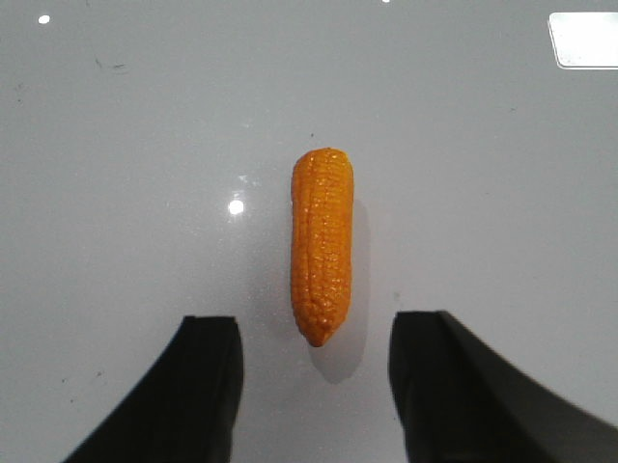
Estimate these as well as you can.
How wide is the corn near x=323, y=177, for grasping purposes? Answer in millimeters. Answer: 38 millimeters.
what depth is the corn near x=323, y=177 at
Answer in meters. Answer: 0.317 meters.
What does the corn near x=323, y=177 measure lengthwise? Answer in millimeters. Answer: 133 millimeters.
